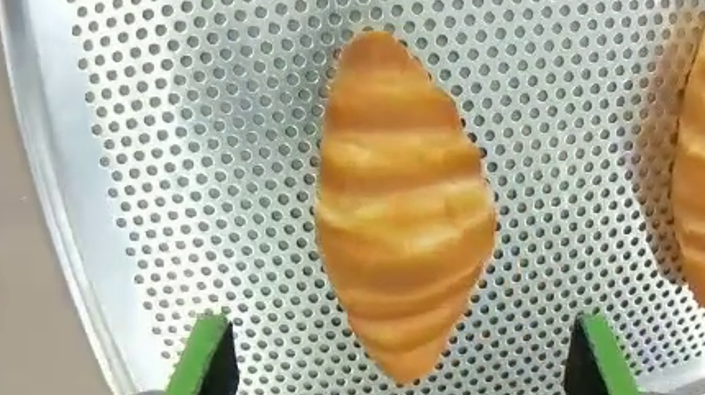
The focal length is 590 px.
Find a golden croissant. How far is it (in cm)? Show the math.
Pixel: (405, 205)
Endpoints: (315, 207), (492, 207)
Apparent size = 492 − 315 = 177 px
Real size ≈ 6.5 cm
Distance from the camera = focal length × real size / apparent size = 590 × 6.5 / 177 = 21.7 cm
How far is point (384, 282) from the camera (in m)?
0.208
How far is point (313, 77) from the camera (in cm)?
23.1
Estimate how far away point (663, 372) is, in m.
0.298
